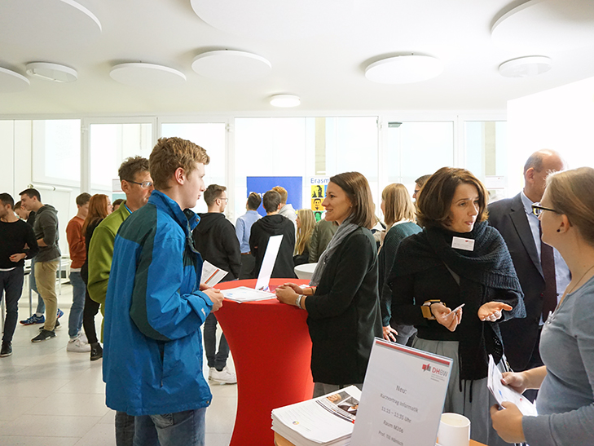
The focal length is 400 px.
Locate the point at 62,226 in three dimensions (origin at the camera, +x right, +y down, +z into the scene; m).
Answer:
(-5.16, 0.07, 8.96)

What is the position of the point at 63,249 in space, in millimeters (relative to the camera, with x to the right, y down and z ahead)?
(-5213, 601, 9121)

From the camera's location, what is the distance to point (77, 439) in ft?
8.98

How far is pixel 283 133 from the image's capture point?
7094mm

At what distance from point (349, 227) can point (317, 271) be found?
0.98 ft

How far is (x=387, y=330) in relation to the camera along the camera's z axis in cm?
228

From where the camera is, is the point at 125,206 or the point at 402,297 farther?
the point at 125,206

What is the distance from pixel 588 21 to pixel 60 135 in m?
9.25

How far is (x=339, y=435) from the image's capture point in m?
1.02

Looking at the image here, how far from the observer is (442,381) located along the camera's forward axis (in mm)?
815

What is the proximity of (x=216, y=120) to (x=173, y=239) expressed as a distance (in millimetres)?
5989

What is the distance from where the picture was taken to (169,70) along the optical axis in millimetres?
4715

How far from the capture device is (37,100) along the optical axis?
6435 mm

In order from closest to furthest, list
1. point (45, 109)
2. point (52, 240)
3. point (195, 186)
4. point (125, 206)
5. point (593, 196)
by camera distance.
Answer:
point (593, 196), point (195, 186), point (125, 206), point (52, 240), point (45, 109)

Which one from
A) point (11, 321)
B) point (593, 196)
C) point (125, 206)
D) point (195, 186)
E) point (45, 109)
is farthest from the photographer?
point (45, 109)

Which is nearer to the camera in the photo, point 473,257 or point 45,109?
point 473,257

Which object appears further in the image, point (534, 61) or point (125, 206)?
point (534, 61)

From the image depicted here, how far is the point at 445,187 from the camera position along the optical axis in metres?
1.71

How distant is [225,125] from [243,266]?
3161 mm

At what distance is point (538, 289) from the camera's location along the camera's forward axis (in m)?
2.13

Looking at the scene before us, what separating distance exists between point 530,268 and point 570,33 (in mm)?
2662

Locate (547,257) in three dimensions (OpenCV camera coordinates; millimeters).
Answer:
(1338, 182, 2132)

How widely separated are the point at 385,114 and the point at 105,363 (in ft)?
20.8
